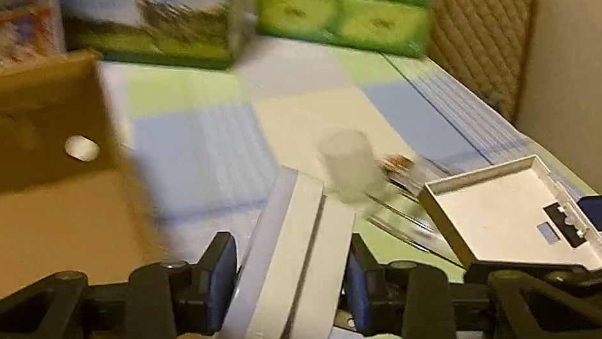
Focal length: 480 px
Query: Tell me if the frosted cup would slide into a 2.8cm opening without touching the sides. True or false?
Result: False.
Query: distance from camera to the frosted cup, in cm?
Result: It's about 48.8cm away.
